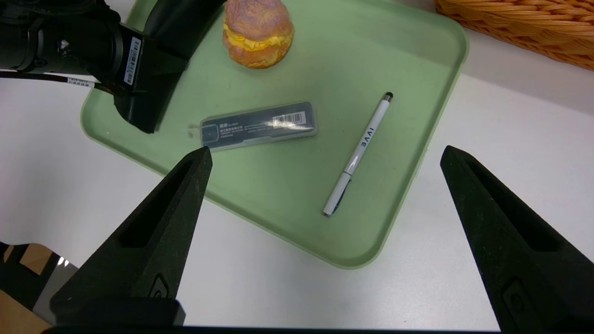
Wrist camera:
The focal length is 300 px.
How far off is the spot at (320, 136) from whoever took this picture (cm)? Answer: 31.5 centimetres.
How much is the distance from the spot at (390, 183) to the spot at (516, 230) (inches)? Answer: 8.9 inches.
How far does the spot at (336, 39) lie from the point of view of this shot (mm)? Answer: 327 millimetres.
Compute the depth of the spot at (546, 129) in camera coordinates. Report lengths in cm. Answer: 27.8 centimetres.
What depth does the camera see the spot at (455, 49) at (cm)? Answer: 30.2 centimetres.
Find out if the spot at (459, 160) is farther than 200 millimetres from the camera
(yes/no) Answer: No.
